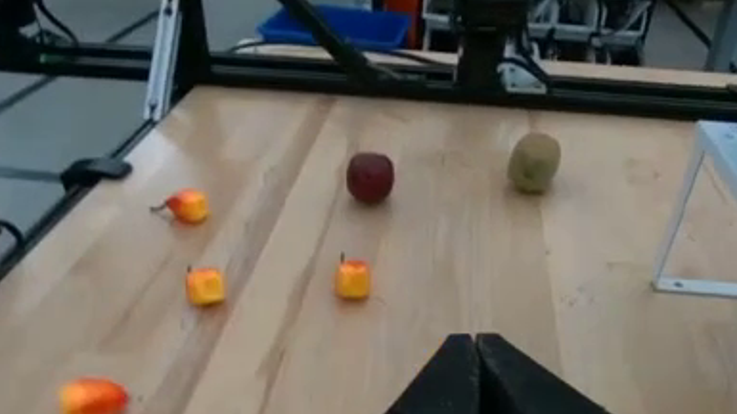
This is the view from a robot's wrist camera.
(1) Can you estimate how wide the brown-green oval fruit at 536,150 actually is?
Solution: I'd say 4.5 centimeters.
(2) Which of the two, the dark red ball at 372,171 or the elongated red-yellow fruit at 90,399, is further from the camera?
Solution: It's the dark red ball.
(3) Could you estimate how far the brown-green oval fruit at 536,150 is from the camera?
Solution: About 58.1 centimeters.
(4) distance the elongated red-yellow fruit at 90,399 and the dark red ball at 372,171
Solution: The distance is about 29.4 centimeters.
